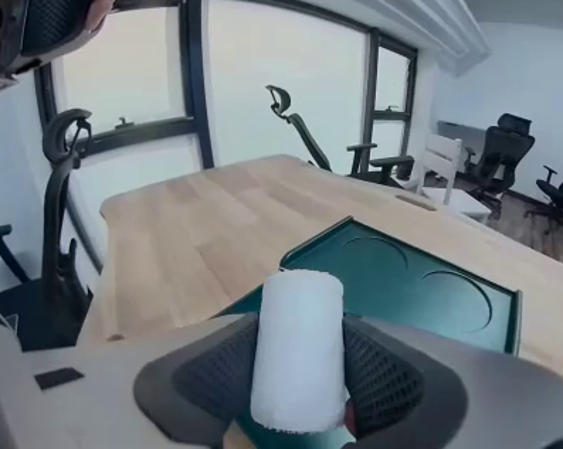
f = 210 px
**From the camera, how far is point [376, 276]?**
22.4 cm.

**Point [403, 136] or point [377, 255]: which one is farther away from the camera?**
Point [403, 136].

**Depth estimate for point [349, 24], please.**
132.5 cm.

**Which sits in front relative to the camera, point [138, 223] or point [163, 271]?**
Point [163, 271].

**Estimate depth: point [280, 99].**
122.9 cm.

**what is distance between point [349, 24] and point [376, 276]**
215.7 cm.

